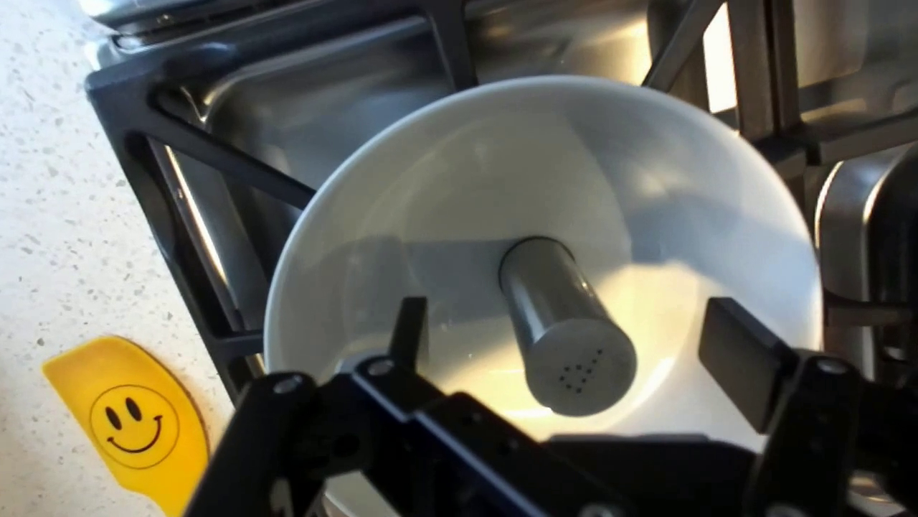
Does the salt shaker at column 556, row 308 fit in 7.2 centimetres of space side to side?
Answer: Yes
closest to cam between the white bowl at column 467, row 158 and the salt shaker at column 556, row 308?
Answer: The salt shaker
